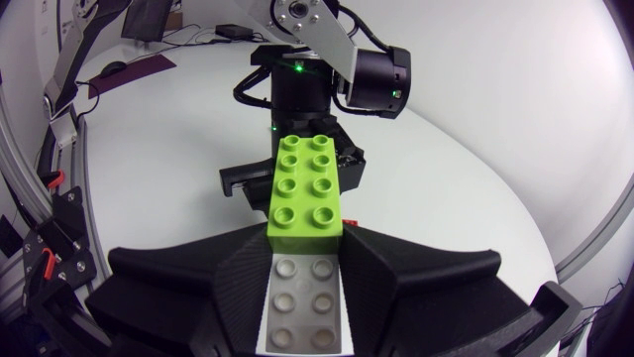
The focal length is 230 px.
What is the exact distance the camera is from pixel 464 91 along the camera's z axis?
1.815 ft

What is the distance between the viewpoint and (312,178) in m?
0.12

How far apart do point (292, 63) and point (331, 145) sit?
84mm

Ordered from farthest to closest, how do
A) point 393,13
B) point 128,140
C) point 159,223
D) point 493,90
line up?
point 393,13 > point 493,90 > point 128,140 > point 159,223

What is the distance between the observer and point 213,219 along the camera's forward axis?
282mm

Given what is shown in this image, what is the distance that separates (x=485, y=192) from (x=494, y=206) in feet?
0.16

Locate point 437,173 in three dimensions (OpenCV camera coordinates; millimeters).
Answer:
(299, 14, 464)

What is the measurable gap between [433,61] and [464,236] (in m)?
0.54

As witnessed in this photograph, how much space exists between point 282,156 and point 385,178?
0.33 meters

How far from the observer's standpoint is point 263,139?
16.82 inches

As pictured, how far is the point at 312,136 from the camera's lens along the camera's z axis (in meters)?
0.19

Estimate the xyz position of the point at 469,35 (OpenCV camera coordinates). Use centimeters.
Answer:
(47.6, -39.1, 45.5)

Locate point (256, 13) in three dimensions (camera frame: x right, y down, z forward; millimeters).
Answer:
(-42, -124, 148)

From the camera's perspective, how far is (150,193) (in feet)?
0.92

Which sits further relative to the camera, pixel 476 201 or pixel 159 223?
pixel 476 201

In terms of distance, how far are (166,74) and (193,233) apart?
598 millimetres

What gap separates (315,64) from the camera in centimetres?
17.1

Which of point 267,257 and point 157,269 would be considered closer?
point 157,269

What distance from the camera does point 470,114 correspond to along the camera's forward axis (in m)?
0.57

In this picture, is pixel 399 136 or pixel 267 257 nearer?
pixel 267 257

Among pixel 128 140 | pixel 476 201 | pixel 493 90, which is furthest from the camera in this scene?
pixel 493 90

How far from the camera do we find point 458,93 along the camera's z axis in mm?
570

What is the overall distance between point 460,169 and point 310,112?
0.51 metres
